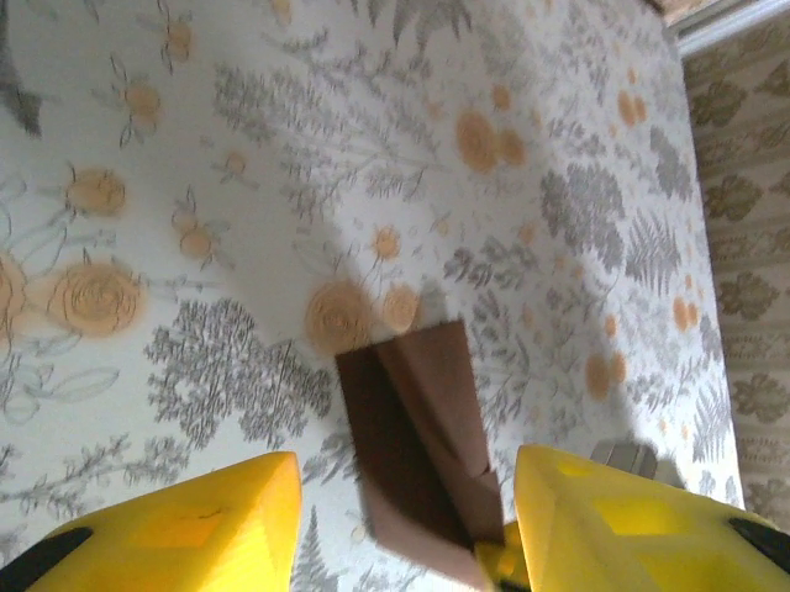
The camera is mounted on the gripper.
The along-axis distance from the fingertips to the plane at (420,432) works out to 14 cm.
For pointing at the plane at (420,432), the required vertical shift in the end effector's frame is down.
